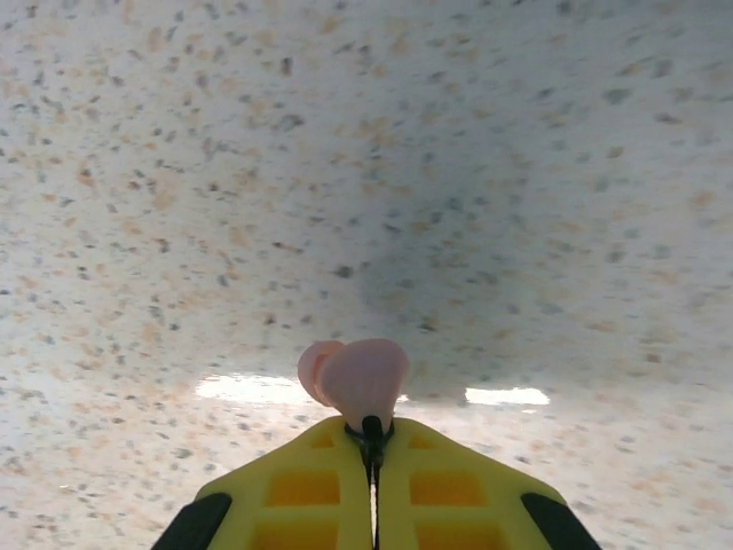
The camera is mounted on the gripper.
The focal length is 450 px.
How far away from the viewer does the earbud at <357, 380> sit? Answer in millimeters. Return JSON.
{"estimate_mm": 95}
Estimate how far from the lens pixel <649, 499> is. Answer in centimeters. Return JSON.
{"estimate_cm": 11.4}
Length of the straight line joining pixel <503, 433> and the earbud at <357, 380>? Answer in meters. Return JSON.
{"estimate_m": 0.045}
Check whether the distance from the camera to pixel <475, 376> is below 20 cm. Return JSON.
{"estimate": true}
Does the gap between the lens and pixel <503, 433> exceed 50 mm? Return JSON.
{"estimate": true}
